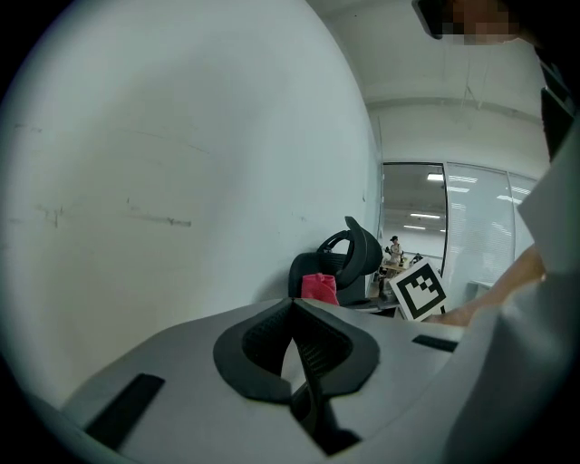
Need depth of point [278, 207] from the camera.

Approximately 29.3 centimeters.

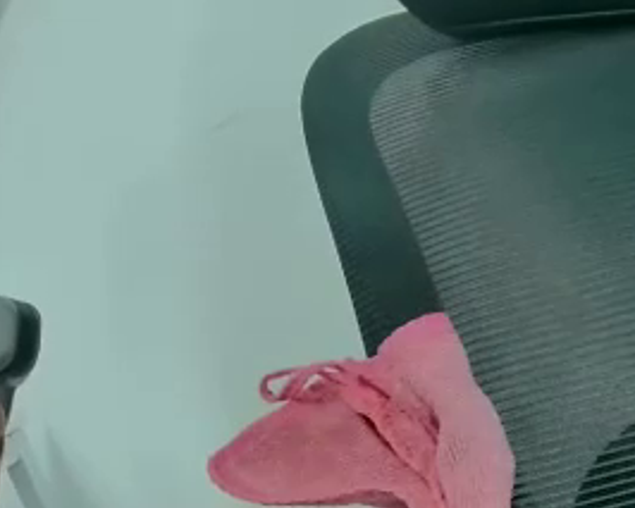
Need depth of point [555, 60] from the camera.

Approximately 17.5 centimeters.

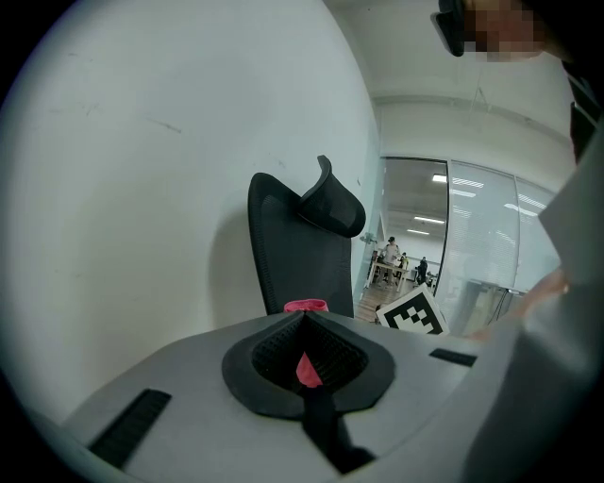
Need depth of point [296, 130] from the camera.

Approximately 40.5 centimeters.

